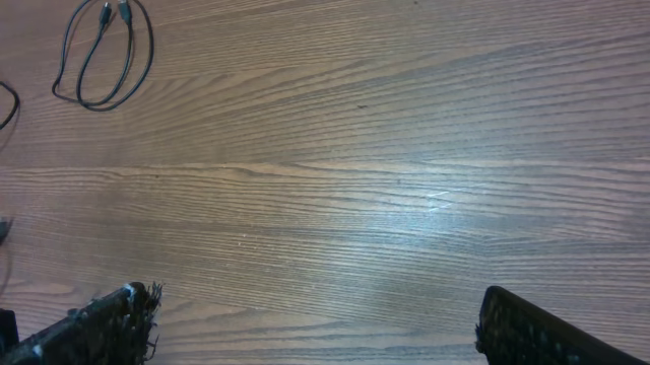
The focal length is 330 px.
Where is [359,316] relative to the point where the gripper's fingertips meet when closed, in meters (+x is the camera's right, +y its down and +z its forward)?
(0.037, 0.100, 0.230)

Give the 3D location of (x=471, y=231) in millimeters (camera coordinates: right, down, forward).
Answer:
(141, 48, 310)

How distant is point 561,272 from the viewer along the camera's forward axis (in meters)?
0.284

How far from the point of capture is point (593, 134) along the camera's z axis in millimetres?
295

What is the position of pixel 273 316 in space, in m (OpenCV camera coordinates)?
(-0.051, 0.145, 0.350)

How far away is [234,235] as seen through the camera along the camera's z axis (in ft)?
1.245

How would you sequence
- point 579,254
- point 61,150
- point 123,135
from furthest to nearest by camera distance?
point 61,150 → point 123,135 → point 579,254

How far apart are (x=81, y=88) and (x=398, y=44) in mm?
472

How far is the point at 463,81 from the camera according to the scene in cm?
33.7

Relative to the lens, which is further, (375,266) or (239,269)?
(239,269)

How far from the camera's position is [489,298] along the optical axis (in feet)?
0.298

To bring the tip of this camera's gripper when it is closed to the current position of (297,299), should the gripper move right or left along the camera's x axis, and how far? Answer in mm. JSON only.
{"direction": "left", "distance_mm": 26}

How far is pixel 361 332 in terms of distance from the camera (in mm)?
322

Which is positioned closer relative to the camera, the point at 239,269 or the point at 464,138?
the point at 464,138

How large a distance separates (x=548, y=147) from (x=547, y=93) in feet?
0.175

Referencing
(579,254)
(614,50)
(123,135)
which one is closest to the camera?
(579,254)

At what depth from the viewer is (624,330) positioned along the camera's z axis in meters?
0.265

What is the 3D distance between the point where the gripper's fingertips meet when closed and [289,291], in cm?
27.0

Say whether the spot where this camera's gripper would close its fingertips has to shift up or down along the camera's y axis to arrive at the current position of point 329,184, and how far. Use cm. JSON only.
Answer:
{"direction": "up", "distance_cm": 3.1}

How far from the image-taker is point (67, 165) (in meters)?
0.477

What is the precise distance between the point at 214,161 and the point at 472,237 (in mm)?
301

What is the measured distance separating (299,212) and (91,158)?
327 millimetres

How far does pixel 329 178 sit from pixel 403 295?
0.458 feet

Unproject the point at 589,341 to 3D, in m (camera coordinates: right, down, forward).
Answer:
(0.050, 0.030, 0.062)

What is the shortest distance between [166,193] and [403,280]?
1.002 ft

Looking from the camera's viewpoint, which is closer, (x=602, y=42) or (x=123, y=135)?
(x=602, y=42)

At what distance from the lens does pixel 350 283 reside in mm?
333
